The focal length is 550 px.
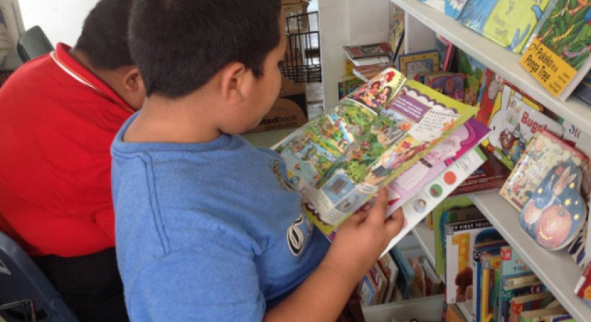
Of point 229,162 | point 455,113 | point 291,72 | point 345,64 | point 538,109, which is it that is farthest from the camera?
point 291,72

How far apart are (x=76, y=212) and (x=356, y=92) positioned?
0.72 metres

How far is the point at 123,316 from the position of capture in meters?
1.46

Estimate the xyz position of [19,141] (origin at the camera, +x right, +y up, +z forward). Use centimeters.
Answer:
(-64, 5, 126)

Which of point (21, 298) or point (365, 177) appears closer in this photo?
point (365, 177)

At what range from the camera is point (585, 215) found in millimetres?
1004

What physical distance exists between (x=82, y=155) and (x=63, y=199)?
0.12 m

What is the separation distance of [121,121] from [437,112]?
721 mm

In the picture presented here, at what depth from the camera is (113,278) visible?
1.41m

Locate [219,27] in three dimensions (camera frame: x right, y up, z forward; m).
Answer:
(-0.10, 0.17, 0.71)

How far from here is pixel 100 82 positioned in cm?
127

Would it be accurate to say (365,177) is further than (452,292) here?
No

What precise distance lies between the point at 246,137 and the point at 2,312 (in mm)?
2427

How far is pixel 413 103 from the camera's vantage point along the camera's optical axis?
1088mm

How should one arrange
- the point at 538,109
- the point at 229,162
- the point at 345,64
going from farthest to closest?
the point at 345,64 → the point at 538,109 → the point at 229,162

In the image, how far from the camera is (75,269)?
137 centimetres

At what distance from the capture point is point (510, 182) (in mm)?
1212

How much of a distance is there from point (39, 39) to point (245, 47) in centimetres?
146

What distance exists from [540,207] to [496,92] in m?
0.42

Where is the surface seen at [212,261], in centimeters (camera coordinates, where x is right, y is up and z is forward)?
(-11, -13, 71)

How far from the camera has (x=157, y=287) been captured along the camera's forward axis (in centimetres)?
71

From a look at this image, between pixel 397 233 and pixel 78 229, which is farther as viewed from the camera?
pixel 78 229

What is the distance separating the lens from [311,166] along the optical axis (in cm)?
115
